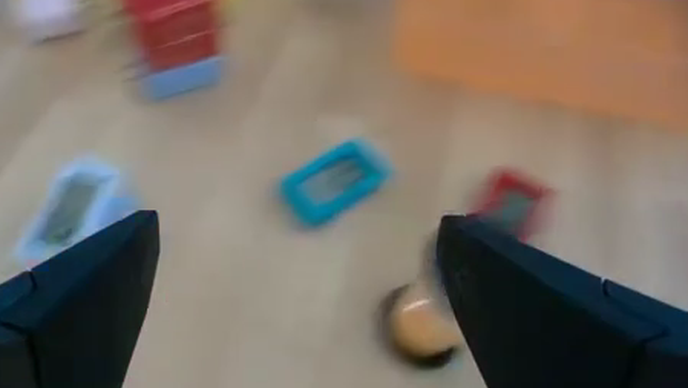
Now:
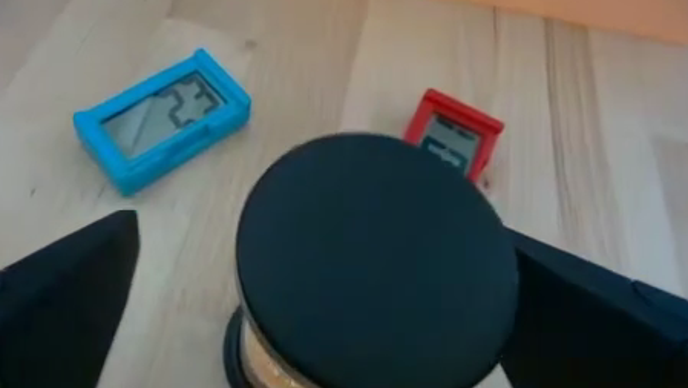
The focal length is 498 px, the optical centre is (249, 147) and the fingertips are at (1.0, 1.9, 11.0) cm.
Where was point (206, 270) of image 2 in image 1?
[360, 277]
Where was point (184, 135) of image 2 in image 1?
[348, 193]
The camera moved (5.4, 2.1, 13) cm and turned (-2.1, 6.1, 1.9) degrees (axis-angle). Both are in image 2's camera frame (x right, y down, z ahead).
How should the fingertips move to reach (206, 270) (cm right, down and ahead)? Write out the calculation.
Same point in image 1: (360, 277)
Lens distortion: small
With the camera's turn undone = (360, 277) rotated by (2.1, -6.1, -1.9) degrees = (309, 253)
Disparity in x = 309 − 206 = 103 px
Pixels from centre = 309 − 249 = 60 px
Depth = (focal length × move right − pixels from centre × move ahead) ÷ disparity = (498 × 5.4 − 60 × 13) ÷ 103 = (2689.2 − 780) ÷ 103 = 1909.2 ÷ 103 = 18.5 cm
Right of the camera = (x − centre x) × depth ÷ focal length = (206 − 249) × 18.5 ÷ 498 = -1.6 cm
Down from the camera = (y − centre y) × depth ÷ focal length = (270 − 147) × 18.5 ÷ 498 = 4.6 cm
Offset = (right, down, depth) − fingertips = (-1.6, 4.6, 18.5) − (1.0, 1.9, 11.0) = (-2.6, 2.7, 7.5) cm
Between the fingers? no
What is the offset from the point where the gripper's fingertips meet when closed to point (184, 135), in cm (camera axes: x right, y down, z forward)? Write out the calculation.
Same point in image 1: (348, 193)
Lens distortion: small
With the camera's turn undone = (348, 193) rotated by (2.1, -6.1, -1.9) degrees = (295, 172)
Disparity in x = 295 − 184 = 111 px
Pixels from centre = 295 − 249 = 46 px
Depth = (focal length × move right − pixels from centre × move ahead) ÷ disparity = (498 × 5.4 − 46 × 13) ÷ 111 = (2689.2 − 598) ÷ 111 = 2091.2 ÷ 111 = 18.8 cm
Right of the camera = (x − centre x) × depth ÷ focal length = (184 − 249) × 18.8 ÷ 498 = -2.5 cm
Down from the camera = (y − centre y) × depth ÷ focal length = (135 − 147) × 18.8 ÷ 498 = -0.5 cm
Offset = (right, down, depth) − fingertips = (-2.5, -0.5, 18.8) − (1.0, 1.9, 11.0) = (-3.5, -2.4, 7.8) cm
Between the fingers? no
